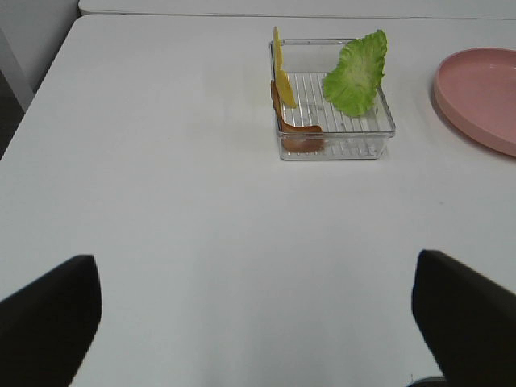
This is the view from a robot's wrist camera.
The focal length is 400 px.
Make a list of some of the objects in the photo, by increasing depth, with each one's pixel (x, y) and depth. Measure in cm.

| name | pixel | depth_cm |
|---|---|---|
| clear plastic basket | [314, 130] | 49.9 |
| green lettuce leaf | [351, 86] | 51.3 |
| pink plate | [475, 89] | 56.4 |

